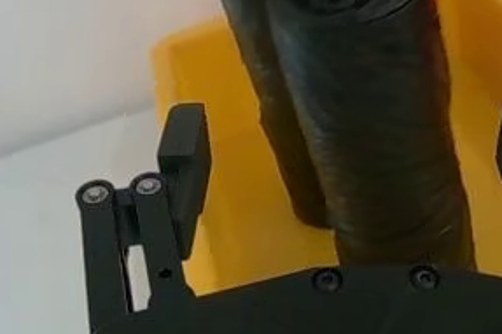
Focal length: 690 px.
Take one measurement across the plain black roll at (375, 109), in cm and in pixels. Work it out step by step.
Physical size ≈ 4.3 cm
Opposite edges: (300, 123), (448, 97)
Size in the image = √((448 - 300)² + (123 - 97)²) = 150 px
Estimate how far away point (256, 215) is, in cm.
34.7
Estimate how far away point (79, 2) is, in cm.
41.4
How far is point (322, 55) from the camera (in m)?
0.17
